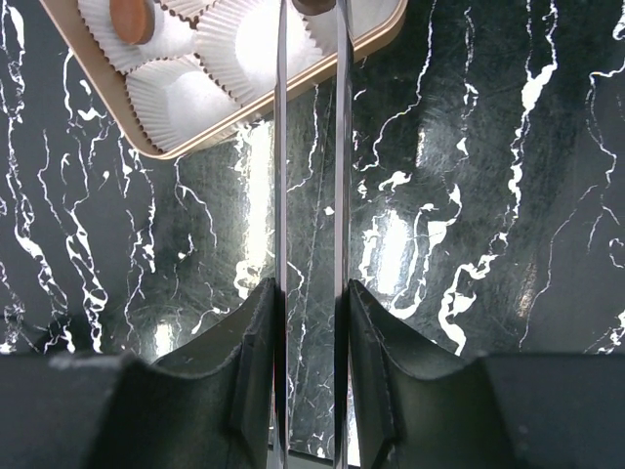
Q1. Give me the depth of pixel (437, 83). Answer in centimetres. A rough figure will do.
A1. 24 centimetres

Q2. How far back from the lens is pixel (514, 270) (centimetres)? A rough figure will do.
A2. 28 centimetres

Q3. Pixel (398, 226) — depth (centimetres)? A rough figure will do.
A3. 28 centimetres

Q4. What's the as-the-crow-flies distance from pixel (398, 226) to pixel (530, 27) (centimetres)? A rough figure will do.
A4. 15 centimetres

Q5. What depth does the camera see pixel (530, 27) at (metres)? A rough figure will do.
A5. 0.22 metres

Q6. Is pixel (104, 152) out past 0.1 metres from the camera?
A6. yes

